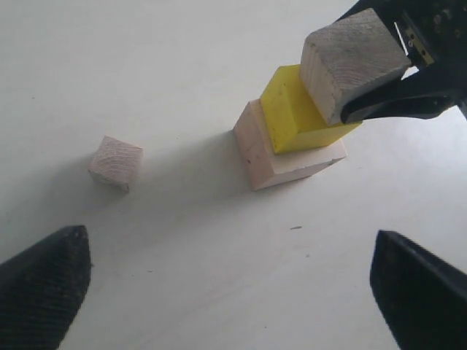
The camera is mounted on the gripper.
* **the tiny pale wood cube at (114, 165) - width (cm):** 4.2
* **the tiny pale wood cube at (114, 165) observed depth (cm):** 34.4
